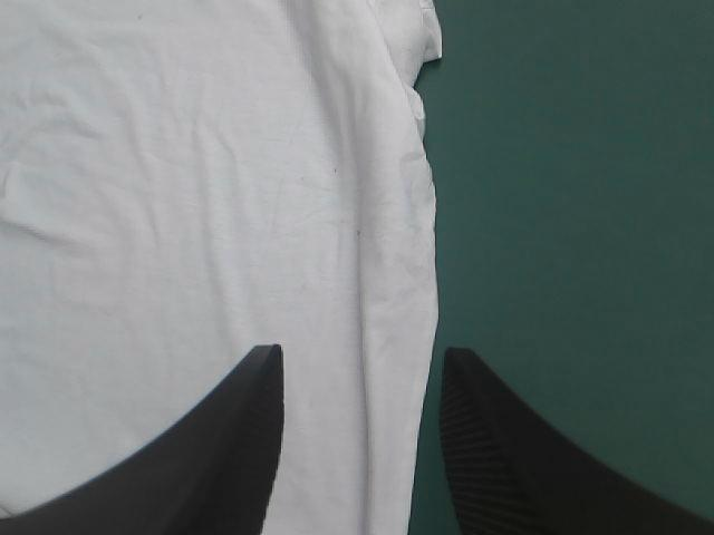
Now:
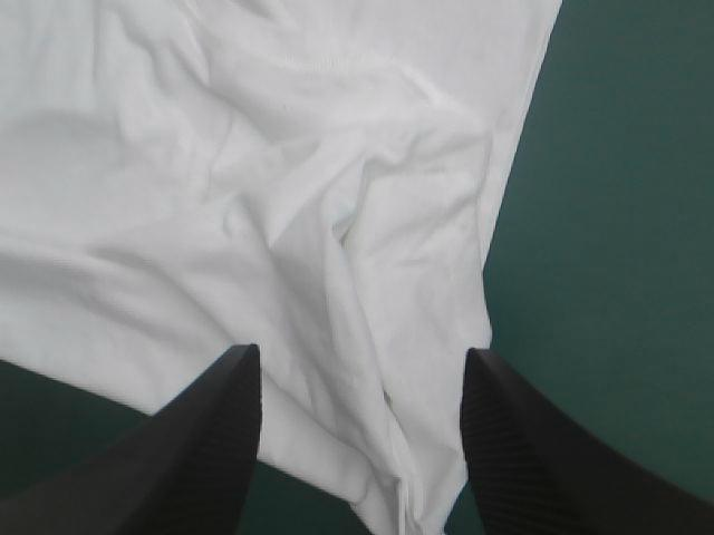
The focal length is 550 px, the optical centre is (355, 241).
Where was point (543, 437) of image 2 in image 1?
on the gripper
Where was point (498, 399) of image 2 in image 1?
on the gripper
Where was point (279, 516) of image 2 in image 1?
out of view
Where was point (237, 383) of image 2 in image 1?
on the gripper
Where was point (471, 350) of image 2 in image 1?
on the gripper
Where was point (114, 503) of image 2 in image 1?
on the gripper
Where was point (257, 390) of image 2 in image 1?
on the gripper
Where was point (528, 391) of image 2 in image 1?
on the gripper
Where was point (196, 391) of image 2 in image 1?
on the gripper
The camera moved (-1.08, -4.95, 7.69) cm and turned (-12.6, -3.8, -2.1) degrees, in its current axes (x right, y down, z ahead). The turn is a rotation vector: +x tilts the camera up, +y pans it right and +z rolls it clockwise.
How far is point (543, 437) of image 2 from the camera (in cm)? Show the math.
Match in image 1: it moves with the camera, so can't triangulate
Depth by eye ≈ 8.3 cm
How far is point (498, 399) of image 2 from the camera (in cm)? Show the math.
Match in image 1: it moves with the camera, so can't triangulate
Depth by eye ≈ 9.6 cm
